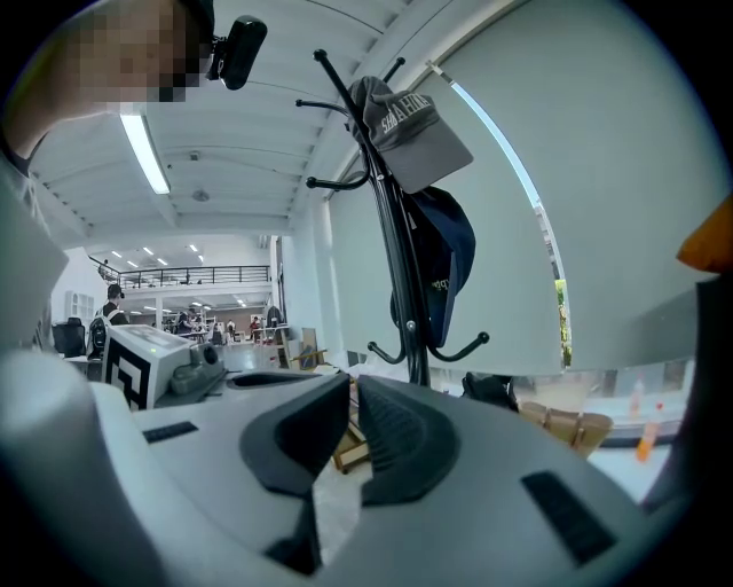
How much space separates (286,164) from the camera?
167.7 cm

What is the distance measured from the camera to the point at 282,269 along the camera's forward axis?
9.917ft

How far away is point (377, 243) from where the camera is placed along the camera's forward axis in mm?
1276

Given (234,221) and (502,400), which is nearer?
(502,400)

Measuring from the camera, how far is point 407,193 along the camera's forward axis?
24.7cm

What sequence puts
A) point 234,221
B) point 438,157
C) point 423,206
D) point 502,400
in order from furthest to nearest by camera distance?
1. point 234,221
2. point 502,400
3. point 423,206
4. point 438,157

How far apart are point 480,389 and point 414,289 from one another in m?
0.693

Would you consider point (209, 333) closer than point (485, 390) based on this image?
No

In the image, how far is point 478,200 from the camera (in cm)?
63.8

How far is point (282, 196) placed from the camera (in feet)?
7.163

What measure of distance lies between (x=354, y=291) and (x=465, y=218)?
4.487ft

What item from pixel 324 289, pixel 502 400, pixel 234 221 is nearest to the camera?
pixel 502 400

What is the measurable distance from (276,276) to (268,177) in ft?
5.510

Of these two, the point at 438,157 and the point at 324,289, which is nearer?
the point at 438,157

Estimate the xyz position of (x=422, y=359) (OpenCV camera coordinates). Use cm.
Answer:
(8.7, 9.2, 22.5)

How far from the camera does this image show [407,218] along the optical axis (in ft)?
0.880

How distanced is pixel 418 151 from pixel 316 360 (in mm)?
1830

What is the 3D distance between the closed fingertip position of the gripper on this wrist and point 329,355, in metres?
1.752

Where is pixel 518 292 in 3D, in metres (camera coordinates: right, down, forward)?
(0.623, -0.001, 0.541)

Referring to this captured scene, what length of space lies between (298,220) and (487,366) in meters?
2.659

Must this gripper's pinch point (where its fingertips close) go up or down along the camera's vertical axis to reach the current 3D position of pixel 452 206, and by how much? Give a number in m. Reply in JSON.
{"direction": "up", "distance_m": 0.188}

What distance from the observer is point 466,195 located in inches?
26.82

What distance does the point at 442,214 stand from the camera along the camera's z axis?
0.738 ft

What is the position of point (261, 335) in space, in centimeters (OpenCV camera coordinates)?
(-167.7, 72.3, 271.5)

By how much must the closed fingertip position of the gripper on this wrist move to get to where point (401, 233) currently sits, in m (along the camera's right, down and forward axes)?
(0.072, -0.146, 0.149)

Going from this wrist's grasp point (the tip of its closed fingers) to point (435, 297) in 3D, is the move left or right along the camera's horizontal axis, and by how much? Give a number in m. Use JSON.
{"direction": "right", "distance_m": 0.128}

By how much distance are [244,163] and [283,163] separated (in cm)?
44.6
